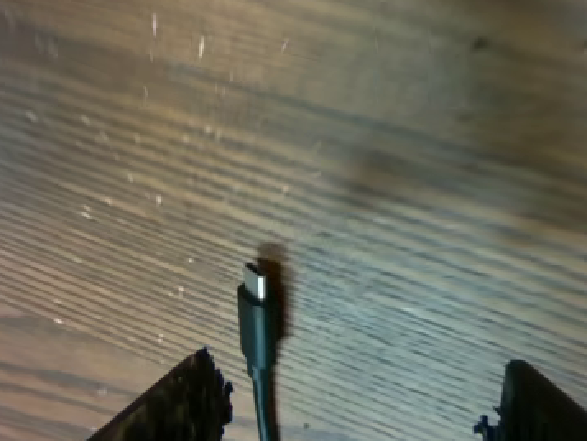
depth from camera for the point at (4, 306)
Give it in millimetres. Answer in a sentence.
The point at (4, 306) lies at roughly 186 millimeters from the camera.
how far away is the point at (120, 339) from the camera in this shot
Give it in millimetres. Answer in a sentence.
The image puts the point at (120, 339) at a depth of 172 millimeters.
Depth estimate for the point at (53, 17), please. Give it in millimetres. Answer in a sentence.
The distance between the camera and the point at (53, 17) comes out to 138 millimeters.
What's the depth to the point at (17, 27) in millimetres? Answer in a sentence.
The camera sees the point at (17, 27) at a depth of 144 millimeters.
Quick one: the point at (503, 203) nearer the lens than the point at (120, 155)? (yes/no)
yes
